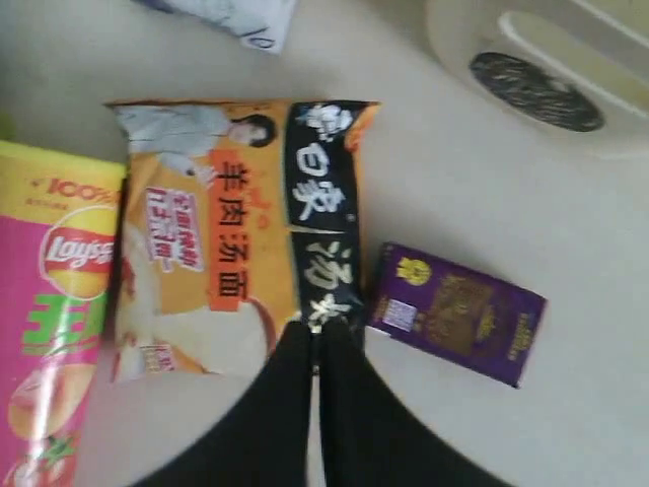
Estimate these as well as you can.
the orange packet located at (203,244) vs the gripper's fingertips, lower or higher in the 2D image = higher
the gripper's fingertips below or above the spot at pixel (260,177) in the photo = below
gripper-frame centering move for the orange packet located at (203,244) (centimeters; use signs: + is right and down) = (-5.9, 2.8)
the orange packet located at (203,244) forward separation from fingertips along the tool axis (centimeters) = 13.4
